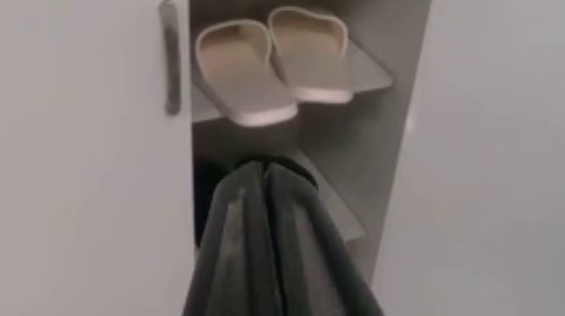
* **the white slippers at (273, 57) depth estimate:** 0.596 m
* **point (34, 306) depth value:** 0.519 m
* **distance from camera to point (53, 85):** 0.429 m
